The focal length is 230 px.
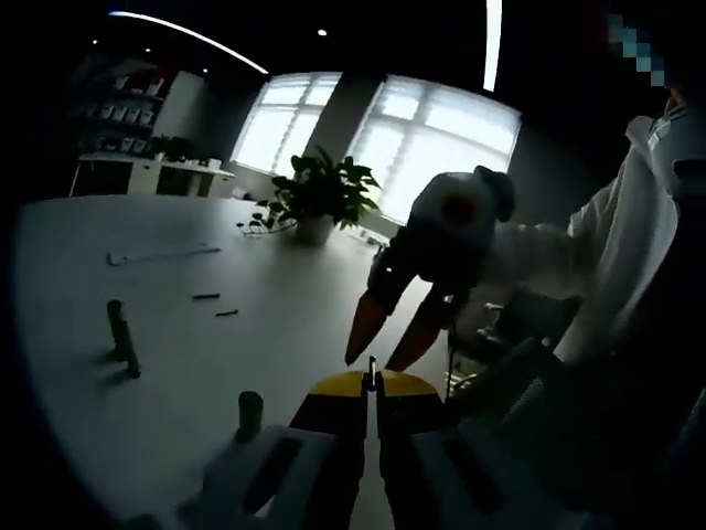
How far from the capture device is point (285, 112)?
3025 mm

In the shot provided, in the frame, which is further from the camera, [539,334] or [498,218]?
[539,334]

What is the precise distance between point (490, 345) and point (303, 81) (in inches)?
172.58

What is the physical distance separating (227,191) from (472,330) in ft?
12.004

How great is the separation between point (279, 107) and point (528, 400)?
4412 millimetres

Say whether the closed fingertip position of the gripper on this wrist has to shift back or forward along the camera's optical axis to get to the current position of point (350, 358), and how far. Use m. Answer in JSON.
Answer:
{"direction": "forward", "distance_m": 0.033}

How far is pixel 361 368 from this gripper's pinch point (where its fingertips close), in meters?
0.224

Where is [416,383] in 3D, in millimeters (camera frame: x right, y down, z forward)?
(22, 52, 96)

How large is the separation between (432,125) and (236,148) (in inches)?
135.39

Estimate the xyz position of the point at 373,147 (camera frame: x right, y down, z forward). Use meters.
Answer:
(0.070, -1.450, 2.521)

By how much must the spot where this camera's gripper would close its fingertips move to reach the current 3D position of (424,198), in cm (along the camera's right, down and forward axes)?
(4.3, -11.7, 6.7)

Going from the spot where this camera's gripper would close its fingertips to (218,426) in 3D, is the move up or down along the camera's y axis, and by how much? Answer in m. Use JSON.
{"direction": "down", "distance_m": 0.087}

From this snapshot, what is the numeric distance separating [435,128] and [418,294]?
2.298m

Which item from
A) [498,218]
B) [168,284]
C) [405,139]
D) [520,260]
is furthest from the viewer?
[405,139]

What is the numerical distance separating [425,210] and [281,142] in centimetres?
373.4

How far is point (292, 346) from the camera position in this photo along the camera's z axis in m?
0.309

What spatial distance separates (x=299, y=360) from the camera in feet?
0.941

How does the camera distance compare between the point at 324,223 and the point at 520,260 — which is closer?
the point at 520,260

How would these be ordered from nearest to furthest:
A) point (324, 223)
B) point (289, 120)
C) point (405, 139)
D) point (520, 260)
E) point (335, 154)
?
point (520, 260)
point (324, 223)
point (405, 139)
point (335, 154)
point (289, 120)

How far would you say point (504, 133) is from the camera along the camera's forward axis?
6.415ft

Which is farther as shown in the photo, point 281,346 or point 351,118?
point 351,118

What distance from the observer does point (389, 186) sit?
251.8 cm

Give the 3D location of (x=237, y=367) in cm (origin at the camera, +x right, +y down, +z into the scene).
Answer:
(-15.3, 11.5, 22.6)

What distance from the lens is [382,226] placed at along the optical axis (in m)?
2.547

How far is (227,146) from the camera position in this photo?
3509mm

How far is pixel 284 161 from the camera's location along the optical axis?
3.087m

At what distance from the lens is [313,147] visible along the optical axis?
272.9 centimetres
